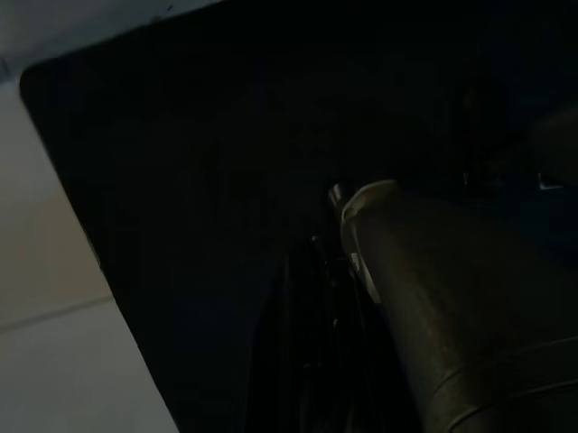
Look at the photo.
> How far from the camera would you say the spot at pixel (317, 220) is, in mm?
604 millimetres
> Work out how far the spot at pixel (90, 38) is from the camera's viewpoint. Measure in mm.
540 millimetres
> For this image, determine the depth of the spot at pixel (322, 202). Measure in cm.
59.9 centimetres
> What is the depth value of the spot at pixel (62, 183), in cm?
58.2 centimetres
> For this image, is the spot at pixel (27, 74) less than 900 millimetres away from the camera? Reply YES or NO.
YES
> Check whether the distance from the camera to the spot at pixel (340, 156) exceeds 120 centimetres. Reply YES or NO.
NO
